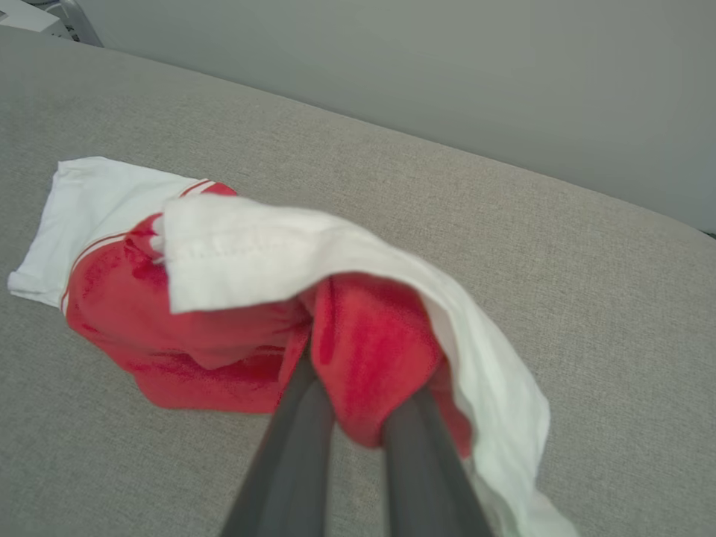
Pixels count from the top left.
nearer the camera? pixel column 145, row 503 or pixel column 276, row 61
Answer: pixel column 145, row 503
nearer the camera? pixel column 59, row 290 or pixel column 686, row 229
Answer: pixel column 59, row 290
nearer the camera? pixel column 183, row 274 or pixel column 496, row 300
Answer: pixel column 183, row 274
